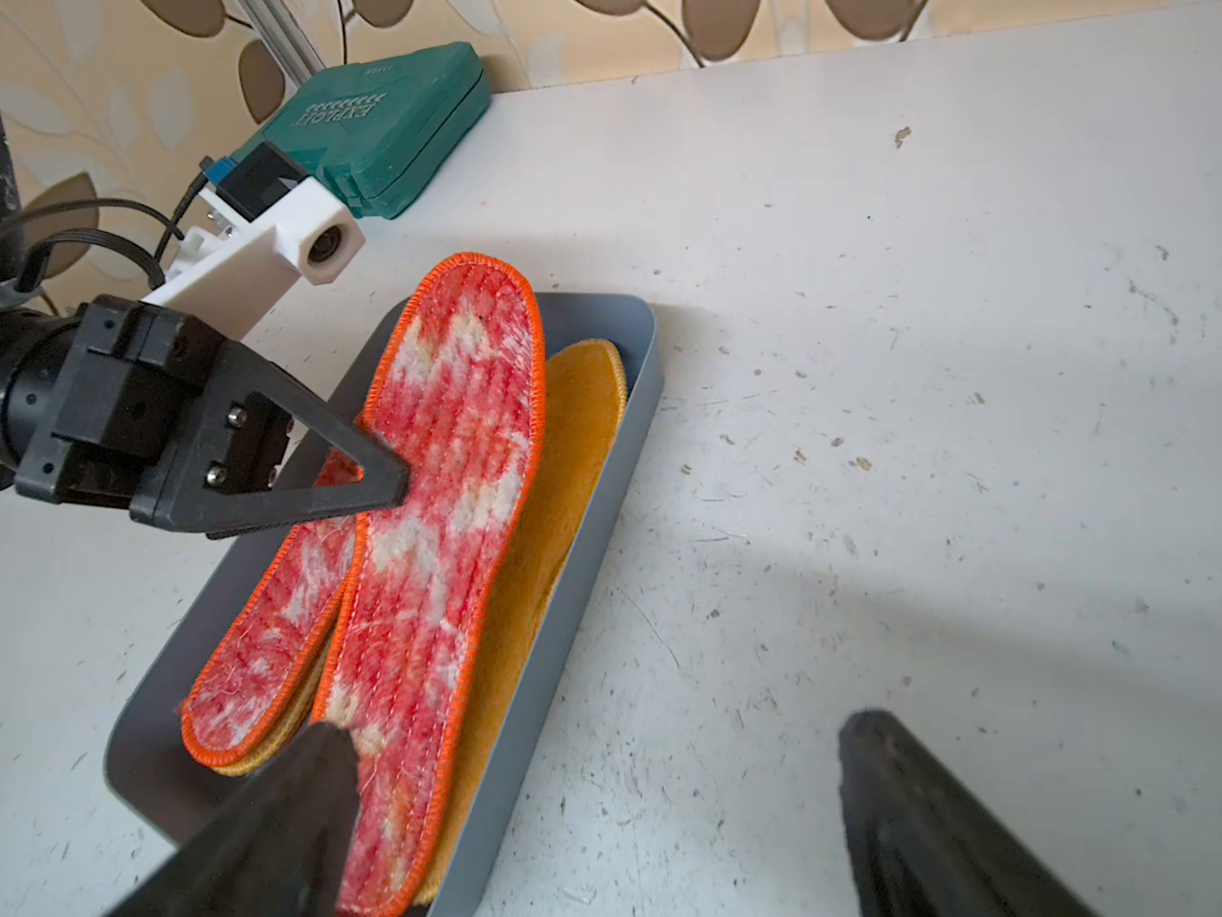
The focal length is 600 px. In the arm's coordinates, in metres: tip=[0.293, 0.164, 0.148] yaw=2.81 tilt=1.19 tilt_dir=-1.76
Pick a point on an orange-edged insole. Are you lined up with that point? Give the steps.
Orange-edged insole: pixel (458, 385)
Where the gripper would land if lowered straight down: (733, 862)
Gap right in the picture ~ -0.080 m
Gap up in the picture ~ 0.149 m
Picture right, in the arm's axes = (cos(yaw), sin(yaw)) = (cos(2.81), sin(2.81)) = (-0.946, 0.326)
Picture up, in the arm's axes = (-sin(yaw), cos(yaw)) = (-0.326, -0.946)
Move = gap right * picture right + gap up * picture up = -0.080 * (-0.946, 0.326) + 0.149 * (-0.326, -0.946) = (0.027, -0.167) m
Goal = tip + move = (0.293, 0.164) + (0.027, -0.167) = (0.320, -0.003) m
Distance to move = sqrt(0.027**2 + (-0.167)**2) = 0.169 m
Lined up (within 0.02 m)? 0.169 >= 0.02, so no
